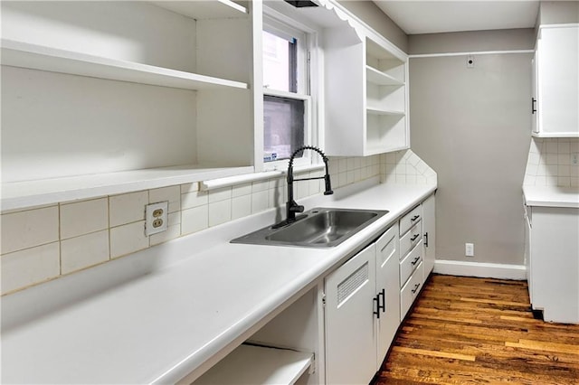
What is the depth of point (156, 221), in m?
1.821
